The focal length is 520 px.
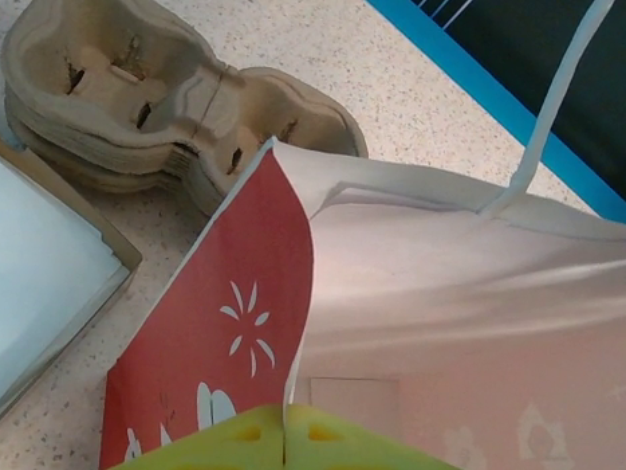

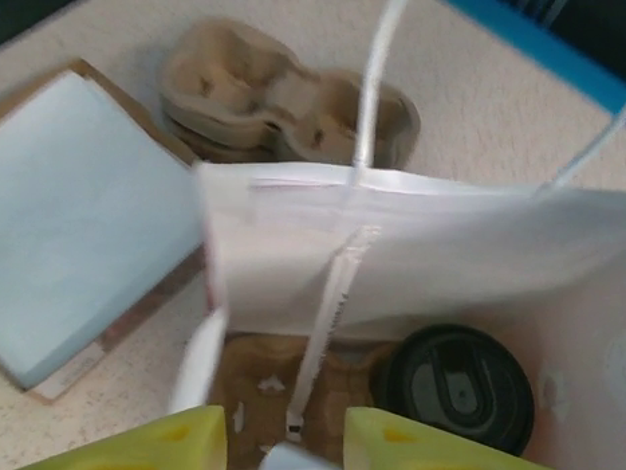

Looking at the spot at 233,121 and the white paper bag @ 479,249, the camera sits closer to the white paper bag @ 479,249.
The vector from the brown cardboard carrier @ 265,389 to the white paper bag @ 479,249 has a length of 9in.
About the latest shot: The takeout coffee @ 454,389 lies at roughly 12in from the camera.
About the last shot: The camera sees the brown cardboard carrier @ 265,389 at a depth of 16in.
